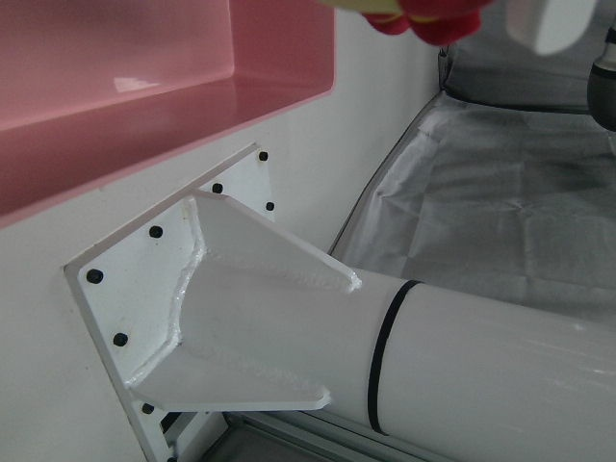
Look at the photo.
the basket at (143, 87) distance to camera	328 millimetres
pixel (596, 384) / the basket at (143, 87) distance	361 millimetres
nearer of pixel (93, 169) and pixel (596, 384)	Pixel (93, 169)
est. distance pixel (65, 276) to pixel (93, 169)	133 millimetres
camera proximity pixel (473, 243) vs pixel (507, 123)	Pixel (473, 243)
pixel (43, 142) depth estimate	236 millimetres
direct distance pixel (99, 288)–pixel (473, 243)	639 millimetres
